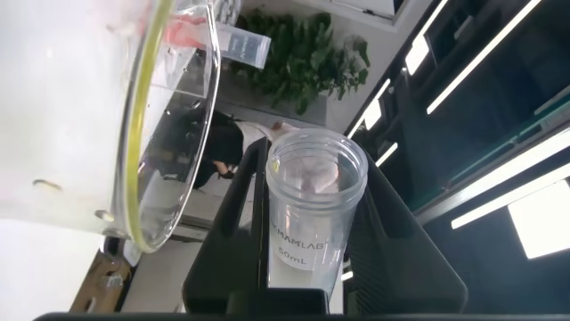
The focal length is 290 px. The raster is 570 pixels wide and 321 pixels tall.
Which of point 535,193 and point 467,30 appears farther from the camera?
point 467,30

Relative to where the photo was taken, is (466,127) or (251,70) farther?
(466,127)

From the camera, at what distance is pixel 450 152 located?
389.9 cm

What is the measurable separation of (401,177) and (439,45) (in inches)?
82.95

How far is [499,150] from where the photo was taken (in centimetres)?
289.6

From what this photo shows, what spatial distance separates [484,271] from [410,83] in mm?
3102

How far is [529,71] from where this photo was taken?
9.996ft

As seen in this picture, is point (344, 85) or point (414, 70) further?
point (414, 70)

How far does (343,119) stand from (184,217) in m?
2.774

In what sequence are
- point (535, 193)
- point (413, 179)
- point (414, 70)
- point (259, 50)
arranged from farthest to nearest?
point (414, 70)
point (413, 179)
point (535, 193)
point (259, 50)

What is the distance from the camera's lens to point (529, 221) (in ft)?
8.849

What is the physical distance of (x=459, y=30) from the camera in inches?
155.79

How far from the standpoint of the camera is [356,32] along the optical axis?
9.680ft

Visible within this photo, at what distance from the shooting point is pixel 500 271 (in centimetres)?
309.6

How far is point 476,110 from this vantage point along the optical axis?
3622 millimetres

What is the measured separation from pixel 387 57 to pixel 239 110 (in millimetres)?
1788

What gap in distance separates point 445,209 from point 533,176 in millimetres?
1084

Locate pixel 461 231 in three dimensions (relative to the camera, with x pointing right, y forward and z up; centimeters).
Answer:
(226.8, 362.9, -85.8)

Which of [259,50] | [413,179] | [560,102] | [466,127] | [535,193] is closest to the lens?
[259,50]

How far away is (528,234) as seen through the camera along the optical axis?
8.839 ft

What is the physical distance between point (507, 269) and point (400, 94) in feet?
10.438

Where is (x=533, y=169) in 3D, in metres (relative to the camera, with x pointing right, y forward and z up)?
(2.384, 2.711, -0.060)

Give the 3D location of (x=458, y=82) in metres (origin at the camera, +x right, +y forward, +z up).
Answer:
(2.385, 3.894, 1.100)
